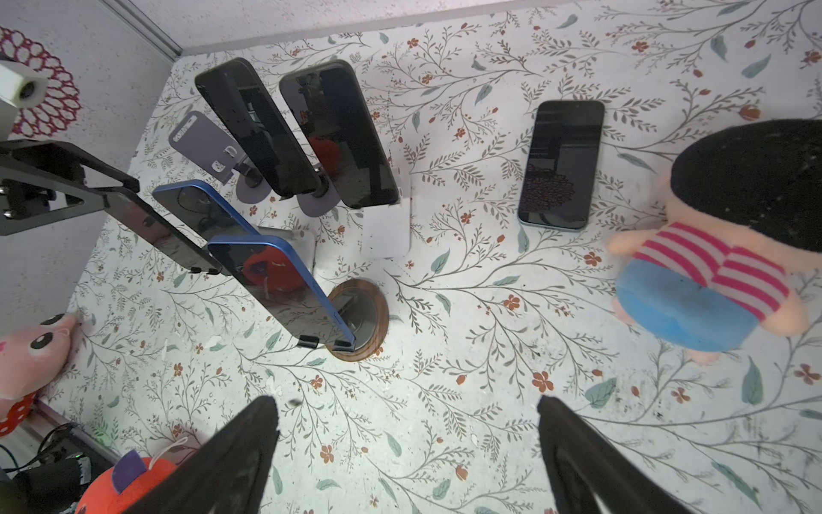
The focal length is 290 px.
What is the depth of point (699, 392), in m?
0.245
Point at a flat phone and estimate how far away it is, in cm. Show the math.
Position in the image: (561, 165)
Edge pixels: (550, 227), (572, 100)
Span in pixels = √((572 - 550)² + (227 - 100)²) = 129 px
Actual span ≈ 14.6 cm
Distance from the camera = focal length · actual span / span in pixels = 290 · 14.6 / 129 = 32.8 cm
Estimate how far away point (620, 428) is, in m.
0.255
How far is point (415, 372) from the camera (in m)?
0.322
